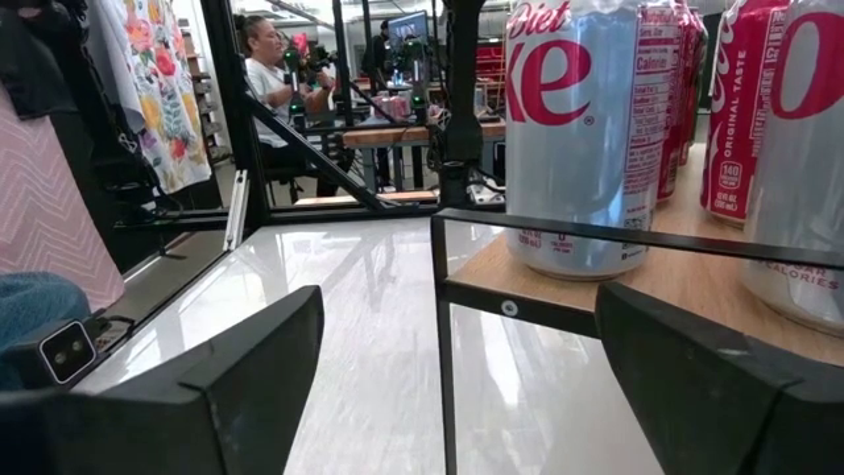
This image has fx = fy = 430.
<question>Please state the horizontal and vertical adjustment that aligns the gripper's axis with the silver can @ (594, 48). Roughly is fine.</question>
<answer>Right: 49 mm, up: 66 mm.</answer>
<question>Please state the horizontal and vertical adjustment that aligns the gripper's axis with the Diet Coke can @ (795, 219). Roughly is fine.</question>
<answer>Right: 115 mm, up: 12 mm.</answer>
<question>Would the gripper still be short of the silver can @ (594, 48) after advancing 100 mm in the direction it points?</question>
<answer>Nope.</answer>
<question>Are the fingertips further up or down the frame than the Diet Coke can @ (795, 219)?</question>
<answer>Down.</answer>
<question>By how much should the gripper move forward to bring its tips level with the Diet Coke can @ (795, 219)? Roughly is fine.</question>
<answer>41 mm.</answer>
